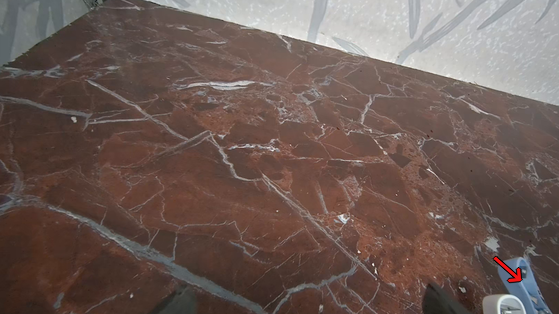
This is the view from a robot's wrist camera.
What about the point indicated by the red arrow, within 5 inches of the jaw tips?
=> No
